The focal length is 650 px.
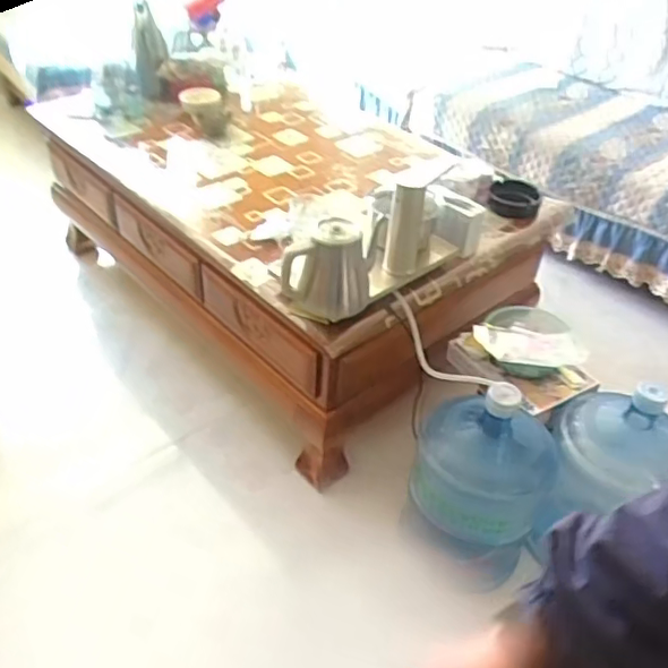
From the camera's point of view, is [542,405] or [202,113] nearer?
[542,405]

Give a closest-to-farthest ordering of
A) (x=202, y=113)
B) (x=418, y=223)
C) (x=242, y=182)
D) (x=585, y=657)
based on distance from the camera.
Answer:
(x=585, y=657), (x=418, y=223), (x=242, y=182), (x=202, y=113)

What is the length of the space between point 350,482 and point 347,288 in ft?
1.916

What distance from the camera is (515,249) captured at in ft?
4.983

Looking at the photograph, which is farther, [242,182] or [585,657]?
[242,182]

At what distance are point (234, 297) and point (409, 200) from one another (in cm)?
47.3

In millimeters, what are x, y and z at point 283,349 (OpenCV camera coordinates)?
(-108, 33, 1389)

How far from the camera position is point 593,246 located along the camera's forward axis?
2.146 m

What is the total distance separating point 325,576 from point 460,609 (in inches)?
12.98

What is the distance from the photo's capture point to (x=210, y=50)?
2091 millimetres

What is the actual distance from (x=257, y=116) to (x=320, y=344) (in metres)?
1.094

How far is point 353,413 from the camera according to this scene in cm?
143.6

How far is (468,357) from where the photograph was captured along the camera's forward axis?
143.4cm

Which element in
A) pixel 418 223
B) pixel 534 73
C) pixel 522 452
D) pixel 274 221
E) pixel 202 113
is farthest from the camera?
pixel 534 73

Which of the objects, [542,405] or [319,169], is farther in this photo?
[319,169]

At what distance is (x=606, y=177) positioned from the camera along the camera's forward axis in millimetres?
2055

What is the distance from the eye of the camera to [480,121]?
2.281 m

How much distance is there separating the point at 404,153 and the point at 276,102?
1.703 ft

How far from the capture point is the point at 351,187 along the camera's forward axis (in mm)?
1714

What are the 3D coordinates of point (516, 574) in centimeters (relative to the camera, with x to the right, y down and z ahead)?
(39.4, 51.8, 139.9)

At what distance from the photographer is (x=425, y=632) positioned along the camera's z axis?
154.9 cm

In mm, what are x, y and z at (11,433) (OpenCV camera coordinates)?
(-1144, 352, 2306)

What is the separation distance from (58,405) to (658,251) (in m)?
2.007
